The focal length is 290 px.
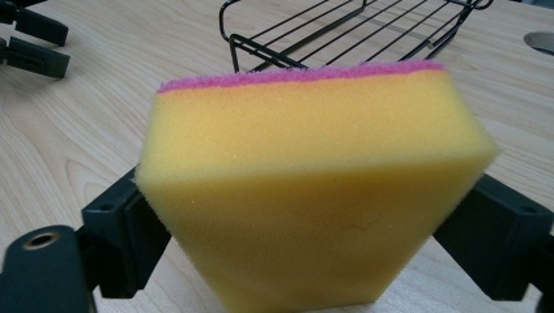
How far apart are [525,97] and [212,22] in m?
0.313

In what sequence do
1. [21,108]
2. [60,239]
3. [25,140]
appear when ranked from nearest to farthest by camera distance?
[60,239]
[25,140]
[21,108]

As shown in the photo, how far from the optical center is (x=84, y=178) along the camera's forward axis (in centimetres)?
18.8

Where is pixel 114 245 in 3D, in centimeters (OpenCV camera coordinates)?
(-3.8, 2.1, 6.6)

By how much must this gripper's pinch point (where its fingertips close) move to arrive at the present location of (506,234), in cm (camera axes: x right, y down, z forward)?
(4.3, 1.1, -4.8)

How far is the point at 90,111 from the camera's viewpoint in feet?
0.767

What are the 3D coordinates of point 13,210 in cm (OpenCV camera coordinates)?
(-16.1, 3.3, 17.3)

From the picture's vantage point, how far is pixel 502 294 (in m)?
0.069

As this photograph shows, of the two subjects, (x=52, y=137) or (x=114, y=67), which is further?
(x=114, y=67)

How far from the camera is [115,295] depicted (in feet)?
0.227

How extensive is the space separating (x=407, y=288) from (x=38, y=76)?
0.351m

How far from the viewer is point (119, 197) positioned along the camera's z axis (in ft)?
0.227

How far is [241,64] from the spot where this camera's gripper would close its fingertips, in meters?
0.187

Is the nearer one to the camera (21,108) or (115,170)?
(115,170)

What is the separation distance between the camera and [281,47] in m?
0.284

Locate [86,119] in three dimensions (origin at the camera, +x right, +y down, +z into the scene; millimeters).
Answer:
(-153, -30, 227)

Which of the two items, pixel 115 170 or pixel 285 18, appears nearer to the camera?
pixel 115 170

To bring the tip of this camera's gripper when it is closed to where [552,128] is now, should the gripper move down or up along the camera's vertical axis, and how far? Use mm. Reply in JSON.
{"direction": "up", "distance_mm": 27}

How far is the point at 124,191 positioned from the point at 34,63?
0.253 m

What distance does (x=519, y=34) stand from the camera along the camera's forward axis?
288mm

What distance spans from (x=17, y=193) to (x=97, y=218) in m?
0.172

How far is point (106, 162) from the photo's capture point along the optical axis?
19.6 centimetres

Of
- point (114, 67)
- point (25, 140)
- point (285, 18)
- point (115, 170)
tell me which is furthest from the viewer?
point (285, 18)

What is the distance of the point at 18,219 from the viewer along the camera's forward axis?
0.554 feet

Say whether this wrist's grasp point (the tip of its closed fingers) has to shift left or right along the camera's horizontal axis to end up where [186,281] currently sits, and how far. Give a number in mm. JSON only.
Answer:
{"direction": "left", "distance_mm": 55}

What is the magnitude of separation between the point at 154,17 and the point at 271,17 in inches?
5.63

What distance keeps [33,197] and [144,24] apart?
0.791 feet
